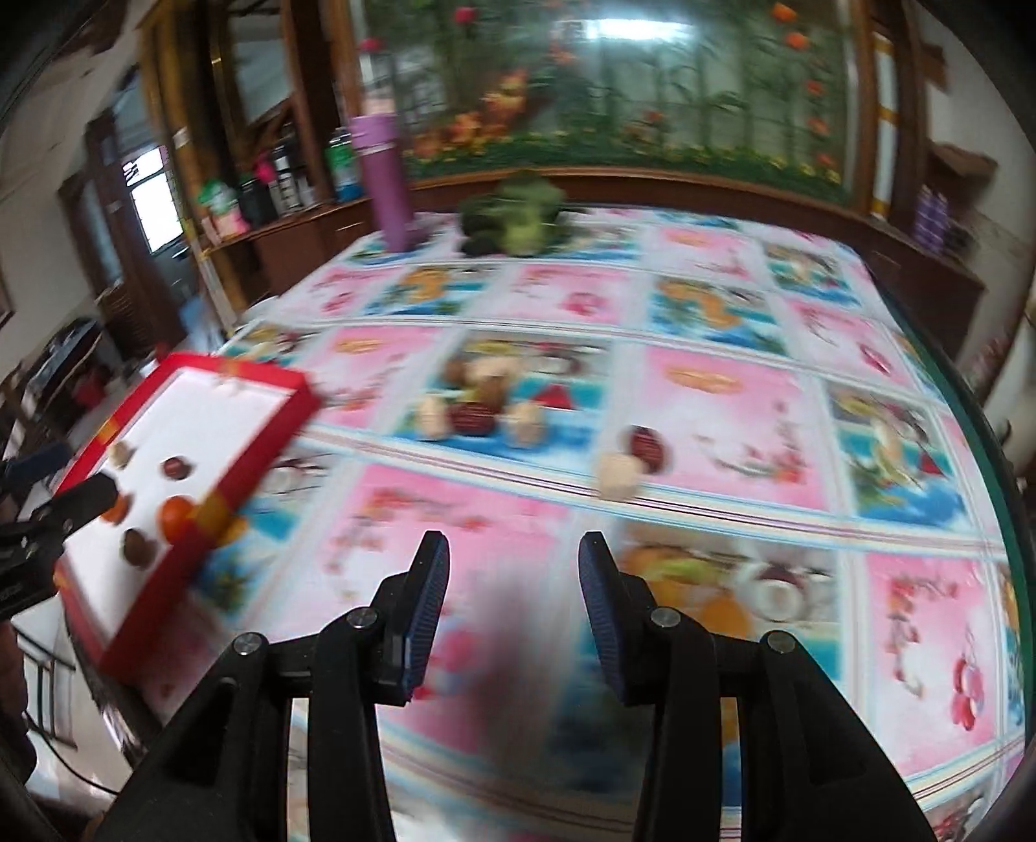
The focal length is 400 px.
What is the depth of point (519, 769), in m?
0.109
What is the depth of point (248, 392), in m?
0.298
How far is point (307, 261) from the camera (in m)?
1.358
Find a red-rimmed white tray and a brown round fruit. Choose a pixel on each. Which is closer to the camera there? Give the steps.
Red-rimmed white tray: at (228, 416), depth ≈ 27.8 cm
Brown round fruit: at (645, 442), depth ≈ 20.0 cm
Depths: 20.0 < 27.8
Closer: brown round fruit
